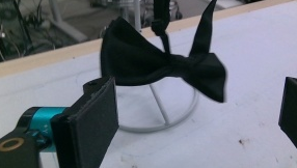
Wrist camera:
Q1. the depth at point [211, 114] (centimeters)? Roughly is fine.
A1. Approximately 27 centimeters.

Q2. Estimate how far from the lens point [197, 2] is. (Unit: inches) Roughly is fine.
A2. Somewhere near 90 inches.

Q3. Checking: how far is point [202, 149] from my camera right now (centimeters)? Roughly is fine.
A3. It's roughly 23 centimeters from the lens.

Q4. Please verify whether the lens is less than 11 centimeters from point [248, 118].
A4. No

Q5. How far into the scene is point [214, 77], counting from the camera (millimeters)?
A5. Roughly 168 millimeters.

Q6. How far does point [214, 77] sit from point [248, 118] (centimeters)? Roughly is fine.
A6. My estimate is 12 centimeters.

